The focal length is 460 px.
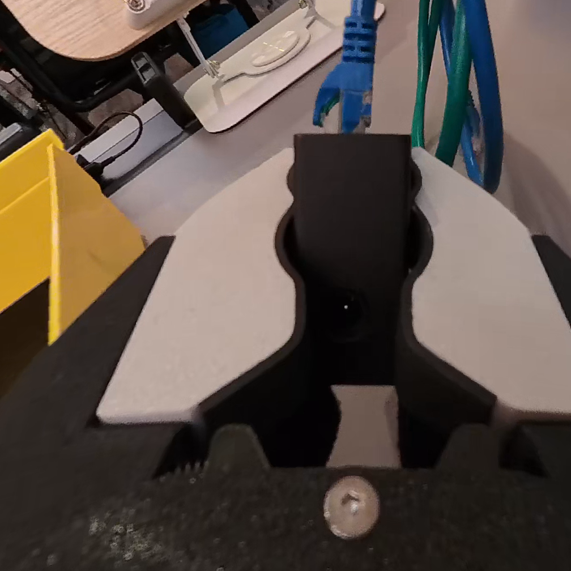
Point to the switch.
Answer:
[349, 211]

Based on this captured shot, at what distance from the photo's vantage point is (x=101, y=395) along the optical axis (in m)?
0.074

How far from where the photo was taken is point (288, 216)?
99mm

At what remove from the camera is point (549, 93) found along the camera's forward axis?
0.241 meters

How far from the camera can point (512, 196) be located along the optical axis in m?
0.220

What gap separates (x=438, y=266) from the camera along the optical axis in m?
0.083

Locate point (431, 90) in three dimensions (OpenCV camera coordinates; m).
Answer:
(0.109, -0.145, 0.303)

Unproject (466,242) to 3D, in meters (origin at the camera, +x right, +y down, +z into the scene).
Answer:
(0.037, -0.009, 0.087)

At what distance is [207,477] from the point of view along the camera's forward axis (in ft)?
0.196

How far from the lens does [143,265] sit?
93mm

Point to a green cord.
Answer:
(455, 23)

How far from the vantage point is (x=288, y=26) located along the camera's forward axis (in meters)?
0.510
